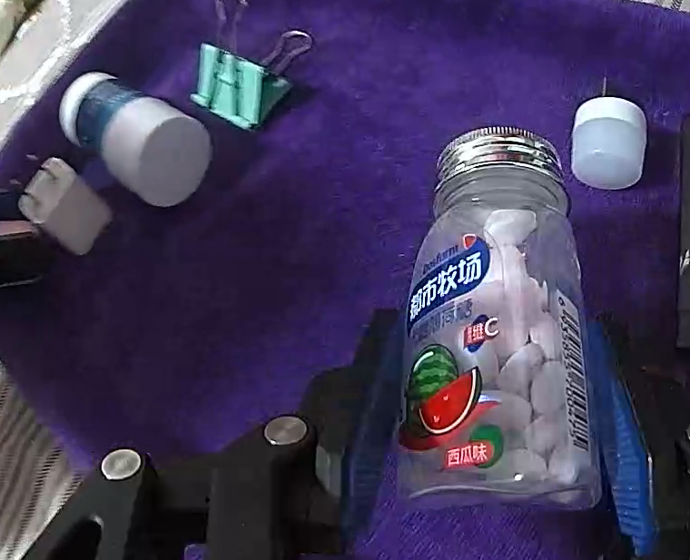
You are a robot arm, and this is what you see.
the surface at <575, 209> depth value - 16.3 cm
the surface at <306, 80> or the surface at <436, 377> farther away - The surface at <306, 80>
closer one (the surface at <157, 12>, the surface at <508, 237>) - The surface at <508, 237>
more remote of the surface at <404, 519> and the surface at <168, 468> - The surface at <404, 519>
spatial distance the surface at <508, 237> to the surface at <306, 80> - 14.6 cm
